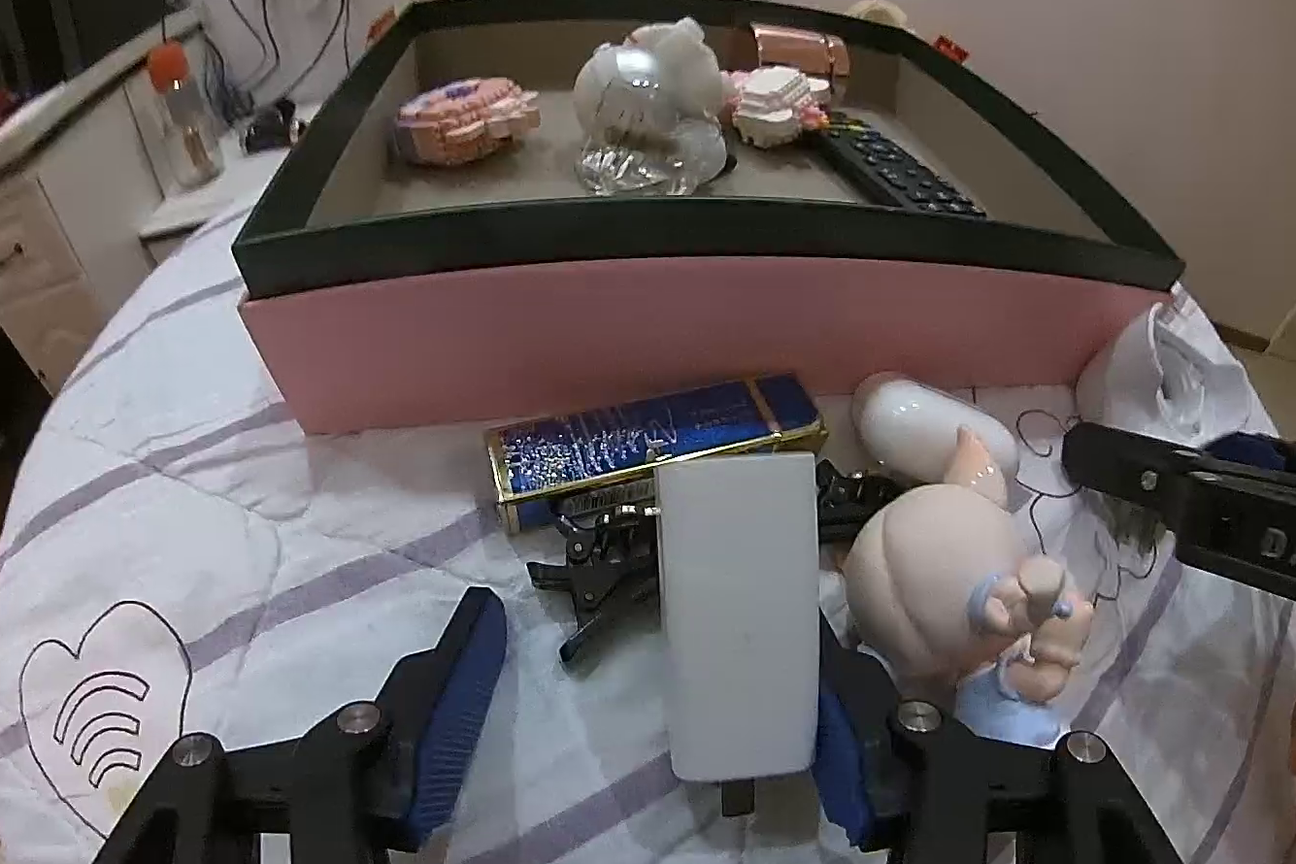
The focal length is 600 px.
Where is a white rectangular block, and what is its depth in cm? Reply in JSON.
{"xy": [736, 529], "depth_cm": 8.4}
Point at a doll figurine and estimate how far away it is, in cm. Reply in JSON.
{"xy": [968, 613], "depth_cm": 8.9}
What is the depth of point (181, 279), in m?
0.175
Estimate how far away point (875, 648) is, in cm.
10.7
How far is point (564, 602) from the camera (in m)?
0.121
